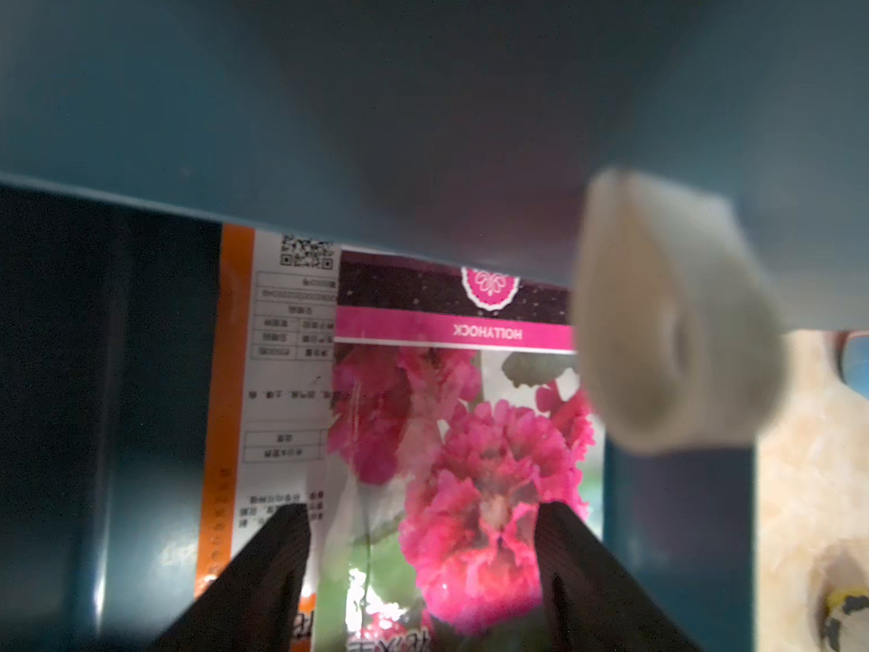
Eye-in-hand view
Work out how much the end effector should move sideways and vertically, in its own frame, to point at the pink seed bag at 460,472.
0.016 meters to the right and 0.025 meters down.

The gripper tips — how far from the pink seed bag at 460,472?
~0.047 meters.

